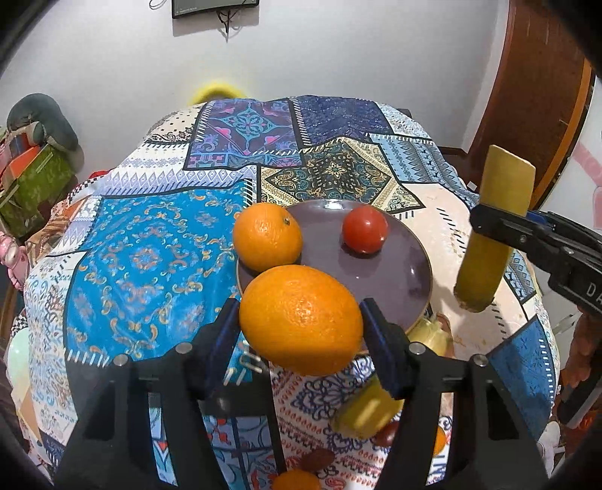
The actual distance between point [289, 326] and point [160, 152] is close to 388 millimetres.
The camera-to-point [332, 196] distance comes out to 309 millimetres.
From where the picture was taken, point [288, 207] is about 273 millimetres away.
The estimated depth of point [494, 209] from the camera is 95 millimetres.
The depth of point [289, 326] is 86 millimetres.
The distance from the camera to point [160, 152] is 324 millimetres.
